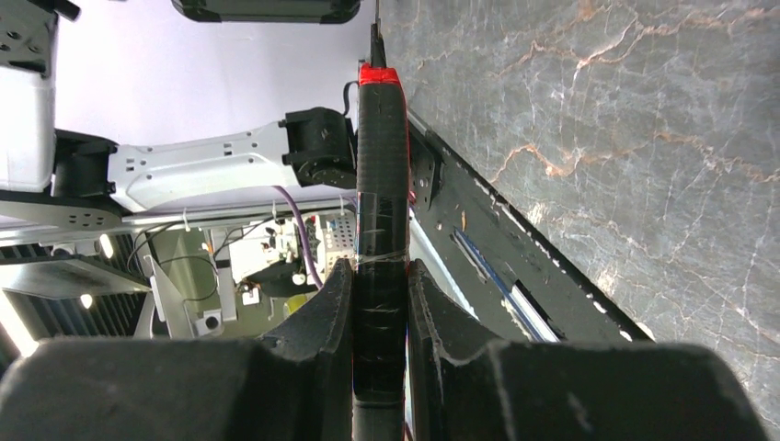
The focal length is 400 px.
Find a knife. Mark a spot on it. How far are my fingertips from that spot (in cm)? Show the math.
Where the fingertips would meet: at (383, 266), depth ≈ 15.0 cm
Knife: at (380, 185), depth ≈ 12.5 cm
Ahead = object depth - fingertip depth = 12.5 - 15.0 = -2.5 cm
Right of the fingertips ≈ -0.1 cm
Down from the fingertips ≈ -2.8 cm
Straight-line distance = √(ahead² + right² + down²) = √((-2.5)² + (-0.1)² + (-2.8)²) = 3.8 cm
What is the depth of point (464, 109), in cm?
36.2
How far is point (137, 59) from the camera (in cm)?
63.7
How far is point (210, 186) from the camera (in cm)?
44.7
